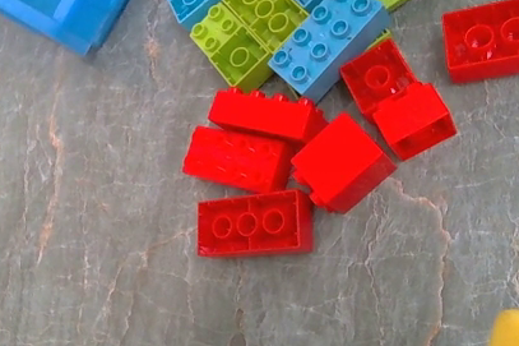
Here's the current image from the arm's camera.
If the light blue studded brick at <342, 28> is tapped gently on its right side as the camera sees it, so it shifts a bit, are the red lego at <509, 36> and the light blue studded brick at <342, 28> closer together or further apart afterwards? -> further apart
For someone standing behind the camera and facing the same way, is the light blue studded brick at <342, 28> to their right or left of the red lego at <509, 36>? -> left
